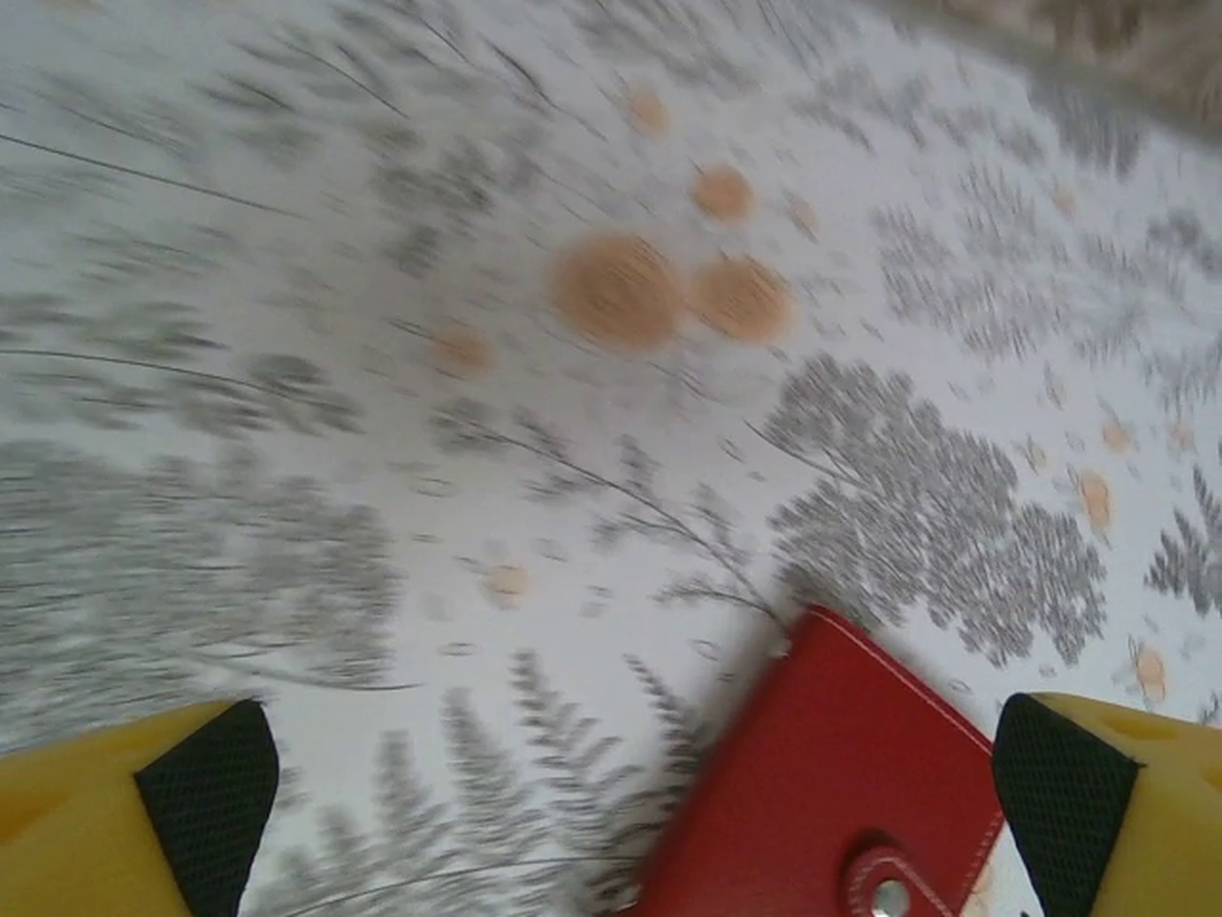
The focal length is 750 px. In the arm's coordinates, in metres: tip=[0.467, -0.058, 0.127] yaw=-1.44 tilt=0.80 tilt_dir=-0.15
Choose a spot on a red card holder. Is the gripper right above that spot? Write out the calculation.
Red card holder: pixel (846, 801)
Where the gripper would land: (517, 717)
Offset right in the picture ≈ 0.082 m
Offset up in the picture ≈ -0.021 m
Picture right, in the arm's axes = (cos(yaw), sin(yaw)) = (cos(-1.44), sin(-1.44)) = (0.130, -0.991)
Picture up, in the arm's axes = (-sin(yaw), cos(yaw)) = (0.991, 0.130)
Move = offset right × picture right + offset up × picture up = 0.082 × (0.130, -0.991) + (-0.021) × (0.991, 0.130) = (-0.010, -0.084) m
New position = tip + move = (0.467, -0.058) + (-0.010, -0.084) = (0.457, -0.142) m
Length of the move = √((-0.010)² + (-0.084)²) = 0.085 m
Lined up (within 0.02 m)? 0.085 ≥ 0.02, so no
